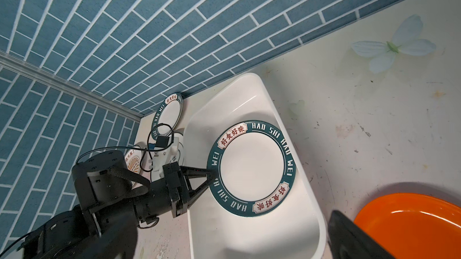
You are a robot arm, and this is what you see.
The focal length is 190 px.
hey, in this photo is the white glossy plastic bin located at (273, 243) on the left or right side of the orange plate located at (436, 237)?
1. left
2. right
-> 1
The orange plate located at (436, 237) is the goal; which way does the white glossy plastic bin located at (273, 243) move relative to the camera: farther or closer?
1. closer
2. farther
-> 1
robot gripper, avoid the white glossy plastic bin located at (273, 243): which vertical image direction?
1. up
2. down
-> 1
